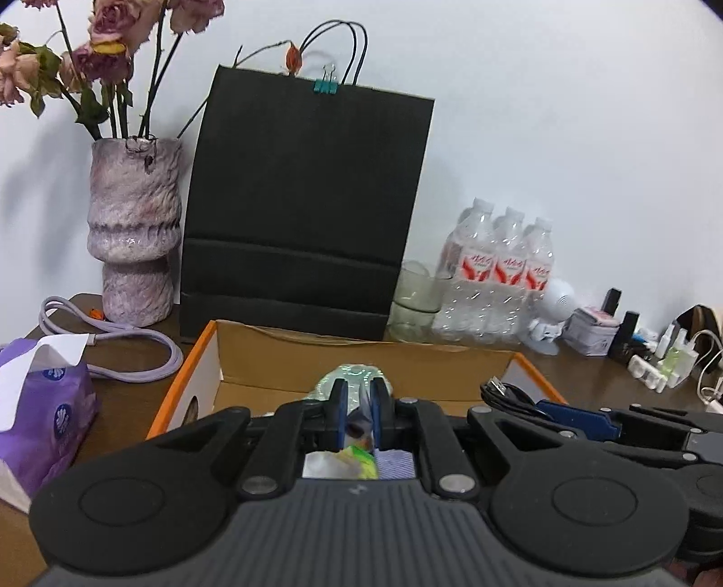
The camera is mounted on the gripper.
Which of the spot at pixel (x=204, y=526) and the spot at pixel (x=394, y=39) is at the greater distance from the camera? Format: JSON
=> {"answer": "spot at pixel (x=394, y=39)"}
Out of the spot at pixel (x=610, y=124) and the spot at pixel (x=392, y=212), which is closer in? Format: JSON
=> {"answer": "spot at pixel (x=392, y=212)"}
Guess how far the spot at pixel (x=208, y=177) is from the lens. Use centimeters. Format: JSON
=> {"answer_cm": 31.3}
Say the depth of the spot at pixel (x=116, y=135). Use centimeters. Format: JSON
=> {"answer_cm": 27.0}
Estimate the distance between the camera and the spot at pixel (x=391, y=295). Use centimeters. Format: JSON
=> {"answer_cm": 39.6}
